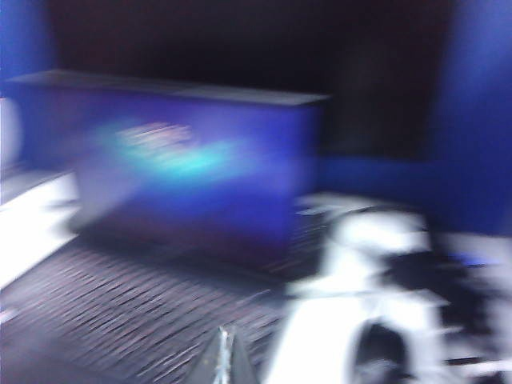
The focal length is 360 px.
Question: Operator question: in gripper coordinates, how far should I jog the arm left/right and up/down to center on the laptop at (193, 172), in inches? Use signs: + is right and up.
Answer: -2.8, -4.3

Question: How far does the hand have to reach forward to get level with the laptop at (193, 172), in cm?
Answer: 28.5

